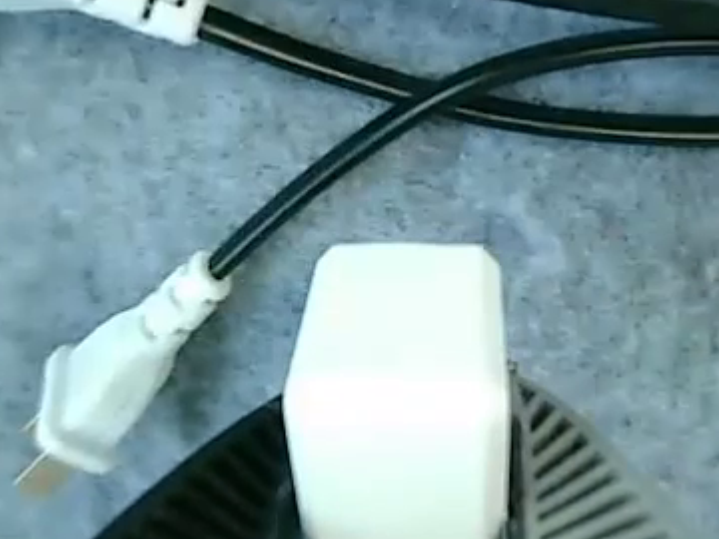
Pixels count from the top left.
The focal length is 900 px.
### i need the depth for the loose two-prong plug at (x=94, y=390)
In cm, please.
17.4 cm.

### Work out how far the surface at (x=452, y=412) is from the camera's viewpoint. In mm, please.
97 mm.

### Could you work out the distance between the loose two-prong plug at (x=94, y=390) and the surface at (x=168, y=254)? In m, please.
0.030 m.

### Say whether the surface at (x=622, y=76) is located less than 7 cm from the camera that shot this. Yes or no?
No.

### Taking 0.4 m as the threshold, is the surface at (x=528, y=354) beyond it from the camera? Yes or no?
No.

